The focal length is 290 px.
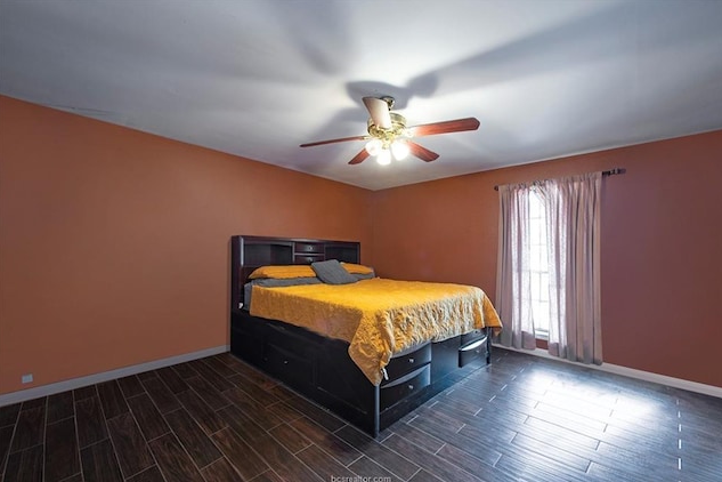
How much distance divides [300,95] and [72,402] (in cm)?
313

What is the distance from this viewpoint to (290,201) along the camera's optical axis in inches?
169

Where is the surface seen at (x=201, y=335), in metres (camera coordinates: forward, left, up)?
(3.37, 1.87, -1.11)

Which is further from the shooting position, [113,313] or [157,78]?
[113,313]

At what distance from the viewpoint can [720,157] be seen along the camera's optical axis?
2682mm

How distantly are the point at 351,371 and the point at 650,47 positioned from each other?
281 cm

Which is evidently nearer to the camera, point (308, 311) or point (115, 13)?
point (115, 13)

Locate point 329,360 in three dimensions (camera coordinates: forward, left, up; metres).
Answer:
(2.35, 0.26, -0.98)

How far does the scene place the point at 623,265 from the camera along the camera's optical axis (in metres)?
3.12

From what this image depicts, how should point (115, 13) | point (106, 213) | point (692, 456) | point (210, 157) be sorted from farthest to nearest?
point (210, 157) → point (106, 213) → point (692, 456) → point (115, 13)

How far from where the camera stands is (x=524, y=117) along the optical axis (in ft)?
8.36

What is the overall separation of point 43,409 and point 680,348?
18.6ft

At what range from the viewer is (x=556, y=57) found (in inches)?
69.9

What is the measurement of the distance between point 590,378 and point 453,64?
3337 mm

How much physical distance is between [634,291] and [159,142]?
5.34 m

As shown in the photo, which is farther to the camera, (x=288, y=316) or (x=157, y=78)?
(x=288, y=316)

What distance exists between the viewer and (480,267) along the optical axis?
4179 millimetres

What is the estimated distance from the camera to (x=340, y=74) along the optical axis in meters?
1.94

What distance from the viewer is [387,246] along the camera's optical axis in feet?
17.7

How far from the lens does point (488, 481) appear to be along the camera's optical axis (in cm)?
166

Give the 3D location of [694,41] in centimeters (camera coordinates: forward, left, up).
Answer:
(163, -189, 113)

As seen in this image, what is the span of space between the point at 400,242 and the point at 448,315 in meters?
2.56

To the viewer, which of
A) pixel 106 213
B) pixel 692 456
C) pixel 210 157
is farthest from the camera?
pixel 210 157
